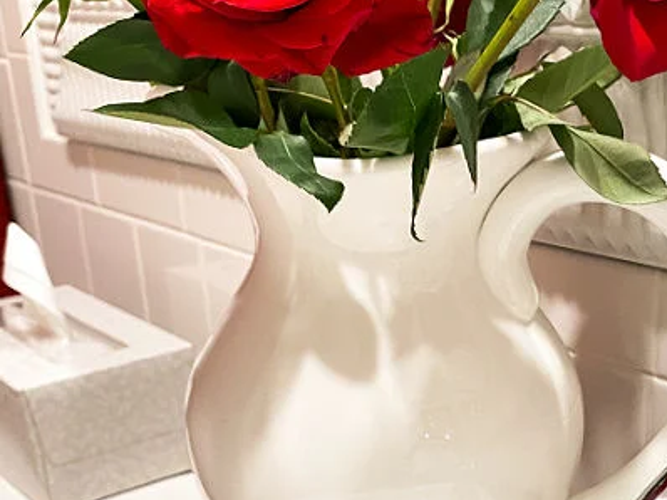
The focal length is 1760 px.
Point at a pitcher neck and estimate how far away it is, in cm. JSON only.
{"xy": [379, 213], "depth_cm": 70.4}
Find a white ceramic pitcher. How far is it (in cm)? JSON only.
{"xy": [426, 398], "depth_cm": 72.0}
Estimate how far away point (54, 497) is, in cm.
101.9
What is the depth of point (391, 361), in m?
0.72
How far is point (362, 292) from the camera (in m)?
0.72
